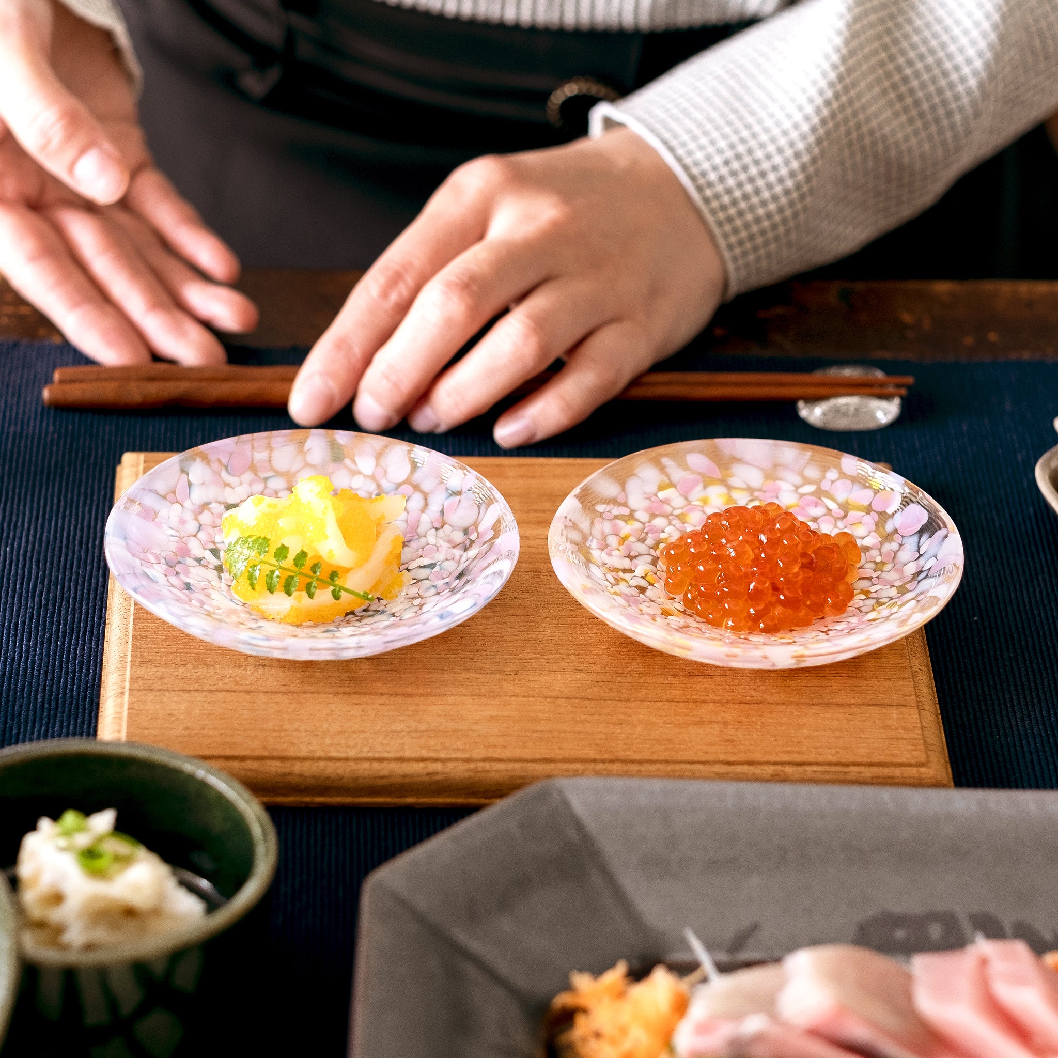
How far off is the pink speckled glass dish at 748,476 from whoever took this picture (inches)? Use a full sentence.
In this image, the depth of the pink speckled glass dish at 748,476 is roughly 16.9 inches.
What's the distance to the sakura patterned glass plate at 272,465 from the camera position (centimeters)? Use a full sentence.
The distance from the camera to the sakura patterned glass plate at 272,465 is 41.9 centimeters.
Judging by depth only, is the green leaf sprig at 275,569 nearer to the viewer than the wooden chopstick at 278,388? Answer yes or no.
Yes
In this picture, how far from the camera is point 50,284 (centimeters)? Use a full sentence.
From where the picture was taken, point 50,284 is about 49.4 centimeters away.
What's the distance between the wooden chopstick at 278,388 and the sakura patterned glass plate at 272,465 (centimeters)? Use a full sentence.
The sakura patterned glass plate at 272,465 lies at a distance from the wooden chopstick at 278,388 of about 5.5 centimeters.
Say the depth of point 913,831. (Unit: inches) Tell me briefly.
Point 913,831 appears at a camera distance of 12.5 inches.
